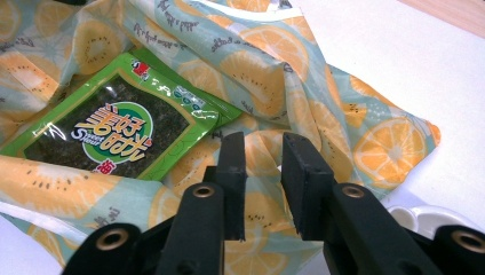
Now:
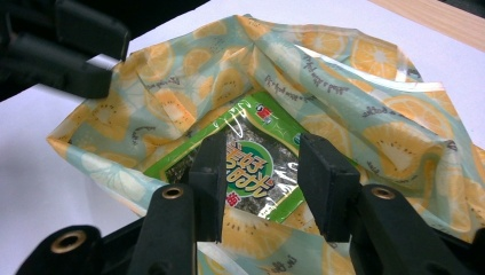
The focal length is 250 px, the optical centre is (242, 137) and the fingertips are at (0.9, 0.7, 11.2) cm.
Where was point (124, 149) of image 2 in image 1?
out of view
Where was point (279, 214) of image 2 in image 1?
[156, 174]
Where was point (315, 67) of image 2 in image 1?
[168, 4]
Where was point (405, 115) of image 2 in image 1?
[254, 44]
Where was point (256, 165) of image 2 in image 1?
[134, 127]
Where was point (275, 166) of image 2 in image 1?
[154, 125]
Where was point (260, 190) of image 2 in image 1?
[137, 153]
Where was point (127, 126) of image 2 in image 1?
out of view
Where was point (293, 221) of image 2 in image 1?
[179, 174]
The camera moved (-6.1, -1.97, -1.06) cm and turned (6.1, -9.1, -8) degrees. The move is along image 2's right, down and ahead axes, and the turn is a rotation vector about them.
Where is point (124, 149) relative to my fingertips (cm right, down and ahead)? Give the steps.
Same point in image 1: out of view, so can't triangulate
Depth by eye ≈ 21.3 cm
Right of the camera = (x - centre x) * depth / focal length = (124 - 242) * 21.3 / 250 = -10.1 cm
Down from the camera = (y - centre y) * depth / focal length = (149 - 137) * 21.3 / 250 = 1.0 cm
From the fingertips = (right, down, depth) - fingertips = (-10.1, 1.0, 21.3) - (0.9, 0.7, 11.2) = (-11.0, 0.3, 10.1) cm
Between the fingers? no
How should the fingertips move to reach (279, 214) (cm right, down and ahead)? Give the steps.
Same point in image 1: (156, 174)
Lens distortion: small
Without the rotation = (156, 174) rotated by (-6.1, 9.1, 8) degrees = (191, 190)
Parallax in x = 191 - 279 = -88 px
Pixels from centre = 191 - 242 = -51 px
Depth = (focal length * move right - pixels from centre * move ahead) / parallax = (250 * (-6.1) - (-51) * (-1.06)) / (-88) = (-1525 - 54.06) / (-88) = -1579.06 / (-88) = 17.9 cm
Right of the camera = (x - centre x) * depth / focal length = (279 - 242) * 17.9 / 250 = 2.6 cm
Down from the camera = (y - centre y) * depth / focal length = (214 - 137) * 17.9 / 250 = 5.5 cm
From the fingertips = (right, down, depth) - fingertips = (2.6, 5.5, 17.9) - (0.9, 0.7, 11.2) = (1.7, 4.8, 6.7) cm
Between the fingers? no
